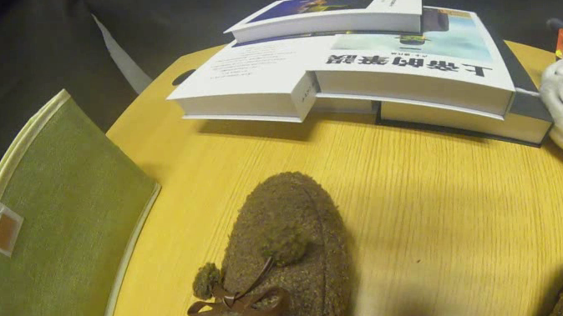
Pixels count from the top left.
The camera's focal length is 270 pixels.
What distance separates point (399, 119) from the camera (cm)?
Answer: 25.0 centimetres
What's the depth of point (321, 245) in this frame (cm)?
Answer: 12.4 centimetres
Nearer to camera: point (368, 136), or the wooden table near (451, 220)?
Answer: The wooden table near (451, 220)
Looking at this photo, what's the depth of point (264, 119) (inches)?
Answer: 10.4 inches
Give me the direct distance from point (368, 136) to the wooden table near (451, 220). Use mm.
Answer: 124 millimetres
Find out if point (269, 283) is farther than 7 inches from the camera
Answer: No
